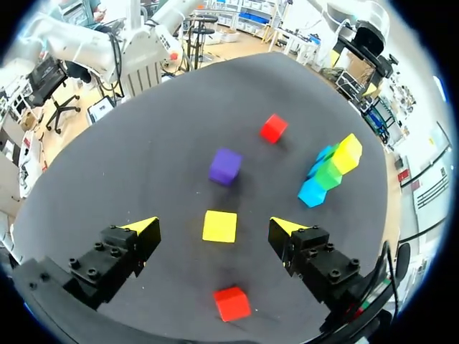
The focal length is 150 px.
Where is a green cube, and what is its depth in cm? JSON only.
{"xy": [327, 175], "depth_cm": 16.1}
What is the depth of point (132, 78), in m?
0.424
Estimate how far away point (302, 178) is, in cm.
21.3
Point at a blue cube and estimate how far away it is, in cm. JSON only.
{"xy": [311, 193], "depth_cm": 18.0}
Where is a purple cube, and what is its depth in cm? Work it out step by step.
Position in the image: (225, 166)
Endpoints: (219, 182), (232, 150)
Size in the image = √((232 − 219)² + (182 − 150)²) = 35 px
True size ≈ 4.2 cm
Distance = focal length × true size ÷ size in the image = 150 × 4.2 ÷ 35 = 18.0 cm
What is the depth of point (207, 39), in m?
2.047
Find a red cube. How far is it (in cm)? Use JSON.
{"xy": [275, 125], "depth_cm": 21.3}
